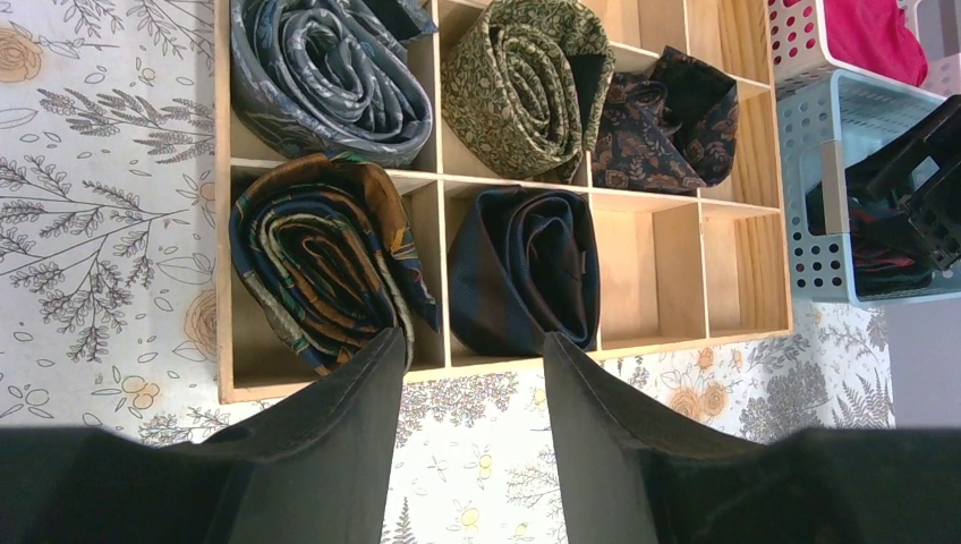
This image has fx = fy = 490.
Q: whats the distance gripper tips -> the floral table cover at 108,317
(in mm) Format: JSON
A: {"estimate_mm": 206}
Q: Is the wooden organizer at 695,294 left or right of the robot hand? Format: JSON
A: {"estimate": "right"}
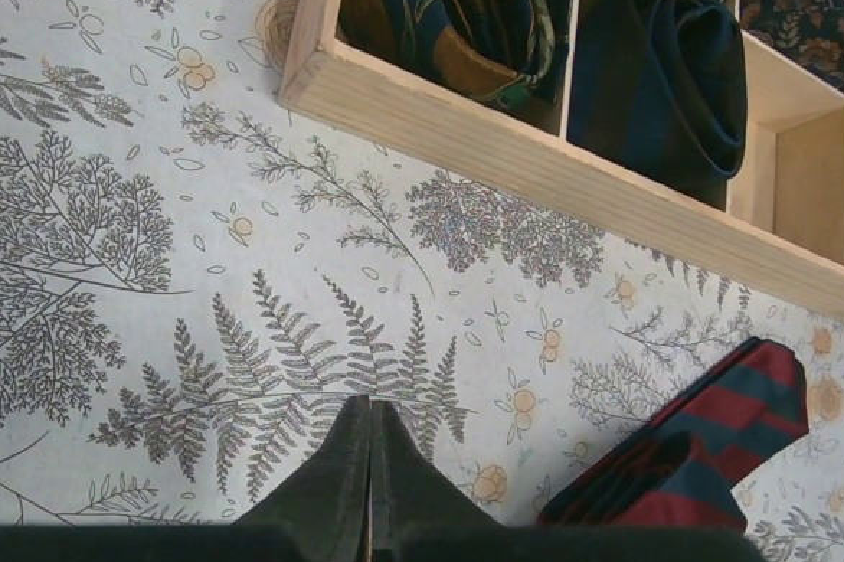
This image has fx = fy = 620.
Q: whats the distance gripper tips -> the smooth fern-printed table cover at 107,267
(in mm) Format: JSON
A: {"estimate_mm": 135}
Q: Is the wooden organizer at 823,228 left or right of the robot hand? Format: JSON
A: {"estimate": "right"}
